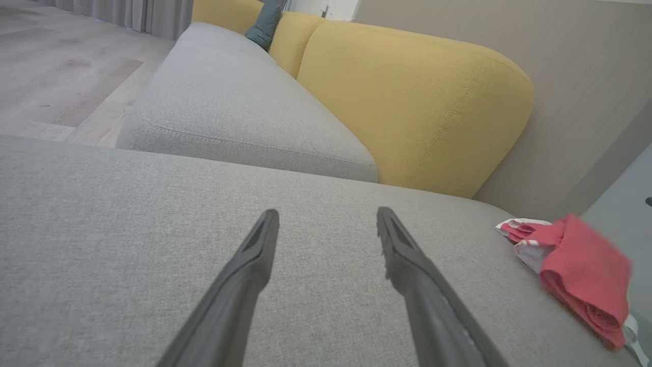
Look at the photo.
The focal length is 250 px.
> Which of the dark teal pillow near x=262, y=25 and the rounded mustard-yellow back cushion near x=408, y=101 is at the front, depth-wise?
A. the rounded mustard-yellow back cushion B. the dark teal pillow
A.
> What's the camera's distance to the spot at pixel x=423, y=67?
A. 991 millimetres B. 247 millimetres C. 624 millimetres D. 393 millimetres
C.
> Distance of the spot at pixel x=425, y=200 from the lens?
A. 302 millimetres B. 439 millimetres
B.
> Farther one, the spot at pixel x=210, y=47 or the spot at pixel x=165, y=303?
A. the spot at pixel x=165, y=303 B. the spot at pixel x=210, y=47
B.
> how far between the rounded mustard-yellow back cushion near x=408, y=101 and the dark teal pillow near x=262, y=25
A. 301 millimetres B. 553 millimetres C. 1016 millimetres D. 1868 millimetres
D.
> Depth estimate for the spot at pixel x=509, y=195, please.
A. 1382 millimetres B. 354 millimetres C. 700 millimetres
C.
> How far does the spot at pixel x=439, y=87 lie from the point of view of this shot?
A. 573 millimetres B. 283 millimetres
A.
